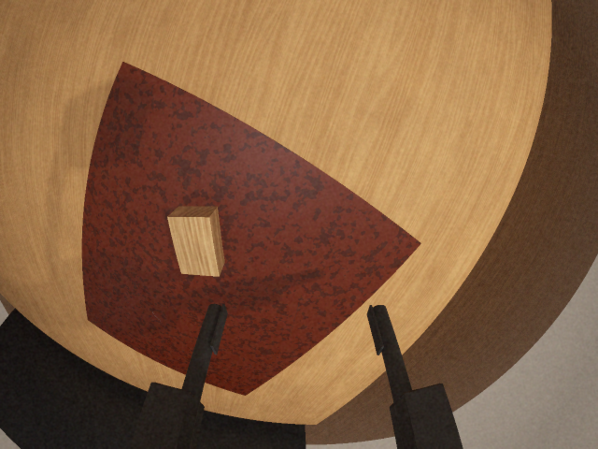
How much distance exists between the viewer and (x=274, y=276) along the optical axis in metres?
0.17

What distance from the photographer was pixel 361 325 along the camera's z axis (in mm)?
204

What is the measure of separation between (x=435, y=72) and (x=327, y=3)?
3.14 inches

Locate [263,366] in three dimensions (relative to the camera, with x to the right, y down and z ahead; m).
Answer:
(-0.040, 0.162, 0.232)

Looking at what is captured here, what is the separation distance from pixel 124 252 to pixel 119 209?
0.133 ft

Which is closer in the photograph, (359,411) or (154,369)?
(154,369)

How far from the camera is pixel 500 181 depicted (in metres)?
0.14

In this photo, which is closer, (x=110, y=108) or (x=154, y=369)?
(x=110, y=108)

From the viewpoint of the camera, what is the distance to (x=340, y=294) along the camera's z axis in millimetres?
182

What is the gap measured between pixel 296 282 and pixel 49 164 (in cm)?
25.4

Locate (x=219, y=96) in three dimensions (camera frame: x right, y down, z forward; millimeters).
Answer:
(-46, -74, 116)

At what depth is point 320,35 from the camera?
0.10m

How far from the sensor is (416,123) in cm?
12.6

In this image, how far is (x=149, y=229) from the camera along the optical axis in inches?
5.97

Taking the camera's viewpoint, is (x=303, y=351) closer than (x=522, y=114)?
No

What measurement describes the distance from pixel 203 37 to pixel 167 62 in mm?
27

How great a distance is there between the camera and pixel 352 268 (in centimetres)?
17.1

